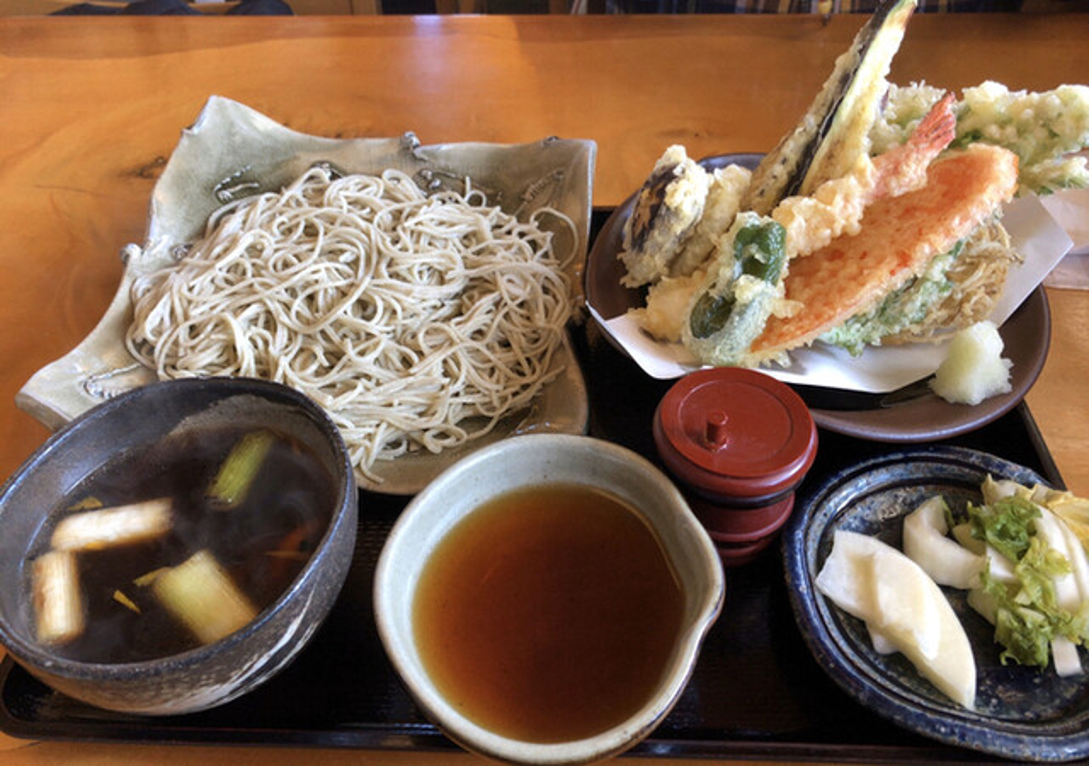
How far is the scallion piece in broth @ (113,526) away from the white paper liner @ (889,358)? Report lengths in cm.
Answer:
29.4 centimeters
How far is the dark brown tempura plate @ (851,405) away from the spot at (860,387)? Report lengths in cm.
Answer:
0.9 centimeters
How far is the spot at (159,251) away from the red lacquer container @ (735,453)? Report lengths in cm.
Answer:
28.6 centimeters
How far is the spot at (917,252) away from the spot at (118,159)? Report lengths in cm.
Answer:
44.9 centimeters
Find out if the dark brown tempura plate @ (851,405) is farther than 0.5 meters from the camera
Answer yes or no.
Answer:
no
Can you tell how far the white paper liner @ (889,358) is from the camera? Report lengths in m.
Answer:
0.409 meters
